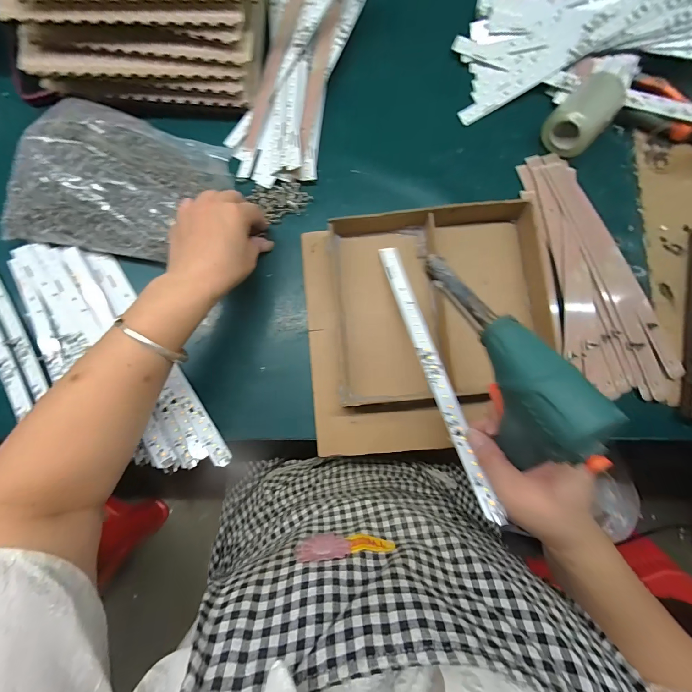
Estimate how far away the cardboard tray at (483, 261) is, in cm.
35.4
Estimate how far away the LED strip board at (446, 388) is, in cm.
31.0
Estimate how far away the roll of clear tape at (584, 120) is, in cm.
36.6
